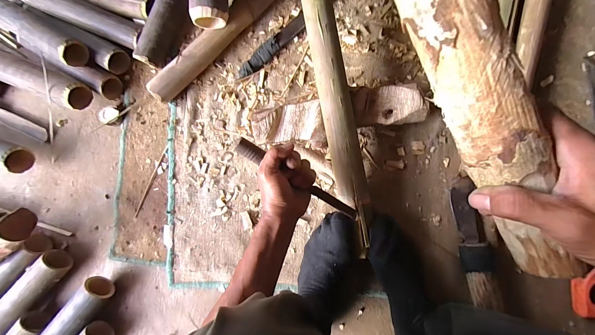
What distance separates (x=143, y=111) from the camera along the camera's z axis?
2.042ft

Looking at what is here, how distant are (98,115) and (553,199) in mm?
795

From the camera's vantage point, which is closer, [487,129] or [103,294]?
[487,129]

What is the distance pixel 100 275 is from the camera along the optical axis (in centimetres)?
60.7

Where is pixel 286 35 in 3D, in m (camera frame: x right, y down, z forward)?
(-0.023, -0.281, 0.579)

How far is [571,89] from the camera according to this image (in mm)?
500

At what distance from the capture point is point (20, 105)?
0.66 m

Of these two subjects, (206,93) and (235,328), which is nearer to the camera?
(235,328)

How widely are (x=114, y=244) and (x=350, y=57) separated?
25.64 inches

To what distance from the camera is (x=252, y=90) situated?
0.59 m

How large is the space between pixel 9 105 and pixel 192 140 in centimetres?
48.4

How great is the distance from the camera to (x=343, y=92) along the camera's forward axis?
0.47 m

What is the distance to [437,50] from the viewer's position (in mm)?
207

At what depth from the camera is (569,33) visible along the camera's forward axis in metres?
0.51

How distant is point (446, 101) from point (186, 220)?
0.54 meters

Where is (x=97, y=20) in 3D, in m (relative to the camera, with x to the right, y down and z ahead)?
(-0.431, -0.317, 0.587)

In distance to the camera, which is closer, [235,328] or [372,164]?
[235,328]

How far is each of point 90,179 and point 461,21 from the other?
745 mm

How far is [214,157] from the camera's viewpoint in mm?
590

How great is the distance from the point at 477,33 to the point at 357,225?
356 mm

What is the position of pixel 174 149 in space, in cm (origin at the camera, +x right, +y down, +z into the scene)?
(-27.1, -4.0, 60.0)

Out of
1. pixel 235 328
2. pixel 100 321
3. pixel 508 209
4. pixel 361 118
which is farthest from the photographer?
pixel 100 321

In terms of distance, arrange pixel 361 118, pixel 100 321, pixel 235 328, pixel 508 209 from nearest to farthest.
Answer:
pixel 235 328, pixel 508 209, pixel 361 118, pixel 100 321
